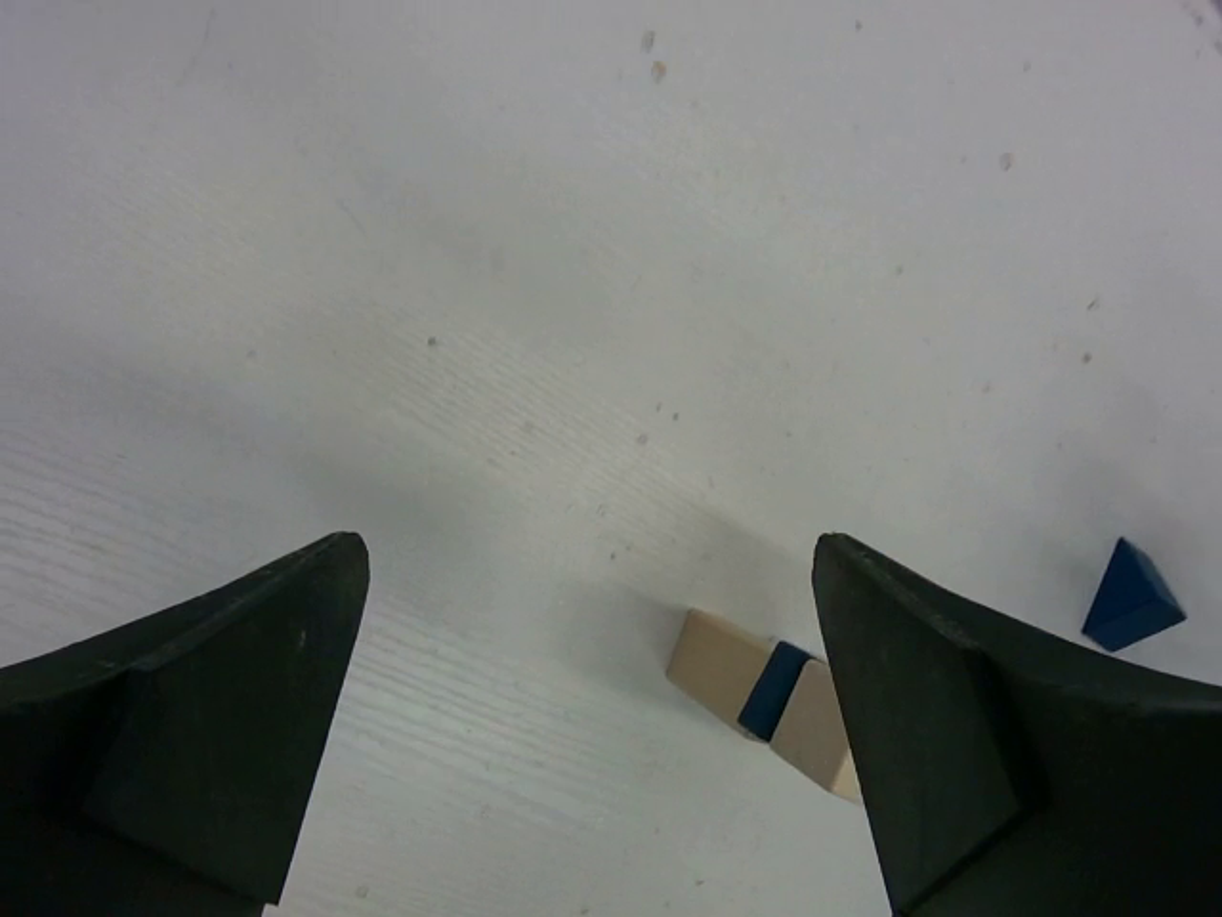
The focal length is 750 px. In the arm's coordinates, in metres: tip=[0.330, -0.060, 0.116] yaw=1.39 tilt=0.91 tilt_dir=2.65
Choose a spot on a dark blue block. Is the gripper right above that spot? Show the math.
Dark blue block: at (770, 696)
Going straight down, the gripper lands at: (463, 533)
Error right in the image ≈ 0.091 m
Error up in the image ≈ -0.052 m
Image right, in the arm's axes = (cos(yaw), sin(yaw)) = (cos(1.39), sin(1.39)) = (0.180, 0.984)
Image up, in the arm's axes = (-sin(yaw), cos(yaw)) = (-0.984, 0.180)
Move = error right * image right + error up * image up = 0.091 * (0.180, 0.984) + (-0.052) * (-0.984, 0.180) = (0.068, 0.080) m
Target = tip + move = (0.330, -0.060) + (0.068, 0.080) = (0.398, 0.020) m
Length of the move = sqrt(0.068^2 + 0.080^2) = 0.105 m
Lined up (within 0.02 m)? 0.105 >= 0.02, so no
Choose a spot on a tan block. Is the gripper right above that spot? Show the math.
Tan block: at (718, 660)
Going straight down, the gripper lands at: (463, 533)
Error right in the image ≈ 0.089 m
Error up in the image ≈ -0.047 m
Image right, in the arm's axes = (cos(yaw), sin(yaw)) = (cos(1.39), sin(1.39)) = (0.180, 0.984)
Image up, in the arm's axes = (-sin(yaw), cos(yaw)) = (-0.984, 0.180)
Move = error right * image right + error up * image up = 0.089 * (0.180, 0.984) + (-0.047) * (-0.984, 0.180) = (0.062, 0.079) m
Target = tip + move = (0.330, -0.060) + (0.062, 0.079) = (0.392, 0.019) m
Length of the move = sqrt(0.062^2 + 0.079^2) = 0.100 m
Lined up (within 0.02 m)? 0.100 >= 0.02, so no
